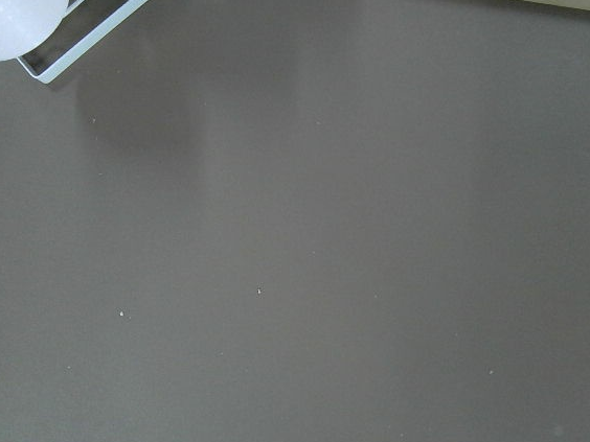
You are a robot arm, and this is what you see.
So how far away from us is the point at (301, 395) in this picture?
15.0in

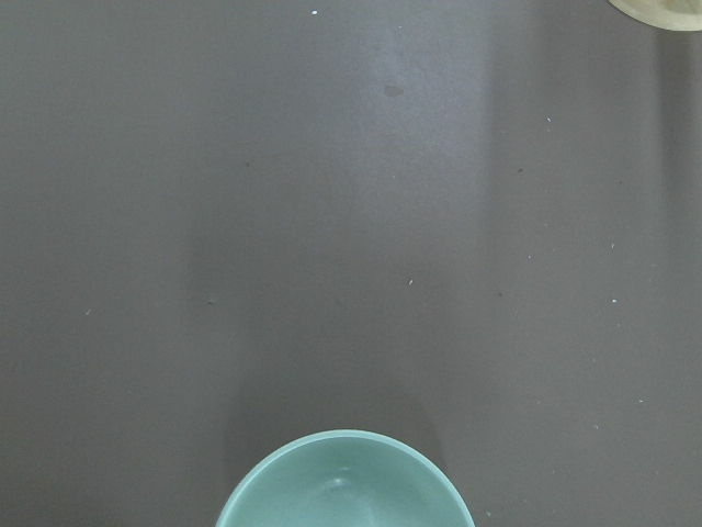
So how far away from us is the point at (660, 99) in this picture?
14.2in

